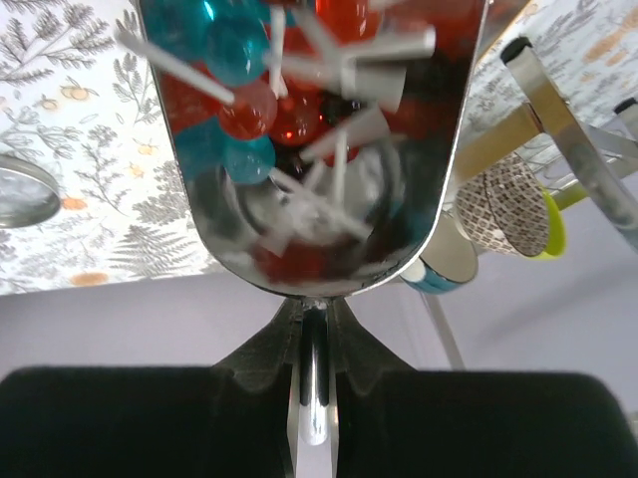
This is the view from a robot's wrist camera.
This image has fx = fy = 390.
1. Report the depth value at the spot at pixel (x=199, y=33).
8.8 cm
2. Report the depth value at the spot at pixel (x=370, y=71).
8.9 cm
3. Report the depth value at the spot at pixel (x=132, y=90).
24.5 cm
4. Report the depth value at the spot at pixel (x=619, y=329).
55.5 cm
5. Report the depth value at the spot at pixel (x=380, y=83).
9.0 cm
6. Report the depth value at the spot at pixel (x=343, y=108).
9.8 cm
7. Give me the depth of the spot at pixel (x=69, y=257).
41.1 cm
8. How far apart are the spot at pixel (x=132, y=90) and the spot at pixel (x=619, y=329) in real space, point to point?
66.8 cm
